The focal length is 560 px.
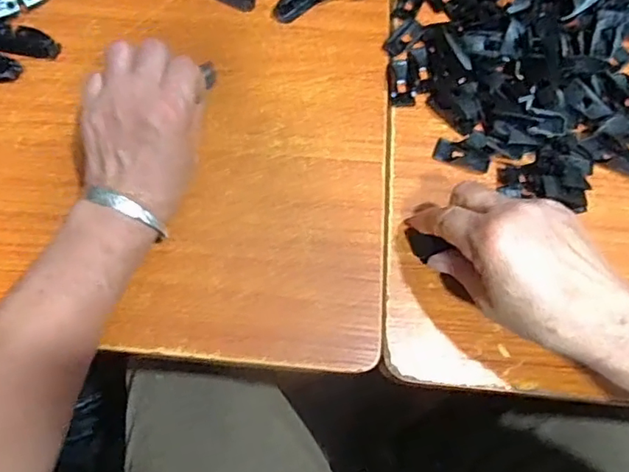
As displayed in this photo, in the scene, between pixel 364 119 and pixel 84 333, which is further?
pixel 364 119

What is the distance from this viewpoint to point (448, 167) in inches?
17.25

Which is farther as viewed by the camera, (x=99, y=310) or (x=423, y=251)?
(x=423, y=251)

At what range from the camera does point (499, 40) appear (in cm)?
45.8

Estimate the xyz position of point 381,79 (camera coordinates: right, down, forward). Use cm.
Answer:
(5.5, -12.9, 45.8)

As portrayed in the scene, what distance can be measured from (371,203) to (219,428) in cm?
22.9

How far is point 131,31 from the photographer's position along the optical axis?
465mm

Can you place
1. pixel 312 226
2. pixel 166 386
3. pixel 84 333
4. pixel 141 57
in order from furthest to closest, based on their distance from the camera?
1. pixel 166 386
2. pixel 312 226
3. pixel 141 57
4. pixel 84 333

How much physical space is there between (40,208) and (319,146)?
220mm

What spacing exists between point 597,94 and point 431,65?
13.1 centimetres

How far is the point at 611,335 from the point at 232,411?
0.985 ft

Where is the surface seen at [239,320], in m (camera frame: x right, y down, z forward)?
(-0.053, 0.059, 0.391)

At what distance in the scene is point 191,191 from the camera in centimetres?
42.1

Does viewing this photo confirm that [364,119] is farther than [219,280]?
Yes

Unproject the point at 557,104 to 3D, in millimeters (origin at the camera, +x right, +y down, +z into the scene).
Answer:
(187, -102, 443)

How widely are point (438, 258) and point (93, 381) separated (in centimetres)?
53.9

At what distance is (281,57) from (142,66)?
0.442ft

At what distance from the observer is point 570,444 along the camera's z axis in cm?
54.1

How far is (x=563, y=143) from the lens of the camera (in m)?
0.443

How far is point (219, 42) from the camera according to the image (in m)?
0.462

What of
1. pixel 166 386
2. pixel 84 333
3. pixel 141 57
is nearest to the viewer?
pixel 84 333

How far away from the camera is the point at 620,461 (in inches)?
20.60

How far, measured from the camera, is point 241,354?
0.384m
